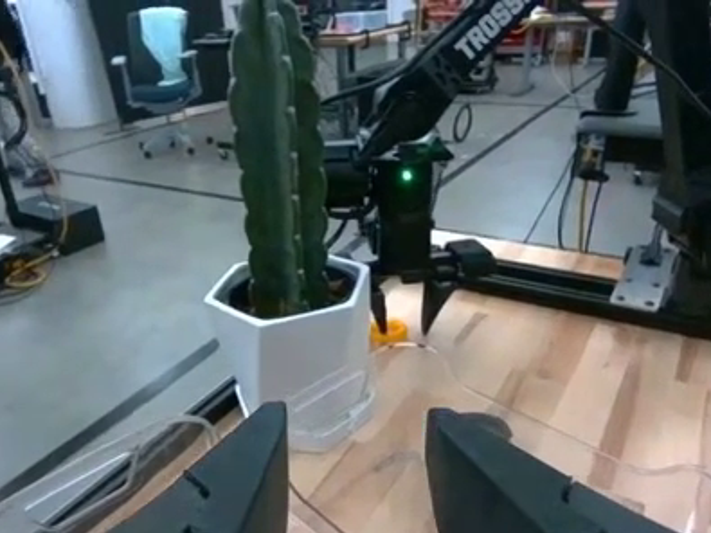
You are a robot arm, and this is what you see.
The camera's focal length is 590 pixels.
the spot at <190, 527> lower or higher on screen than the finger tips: lower
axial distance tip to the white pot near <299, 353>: 33.4 cm
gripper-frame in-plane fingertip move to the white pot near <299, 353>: 2.1 cm left, 12.1 cm down
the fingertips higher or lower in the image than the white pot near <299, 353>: lower
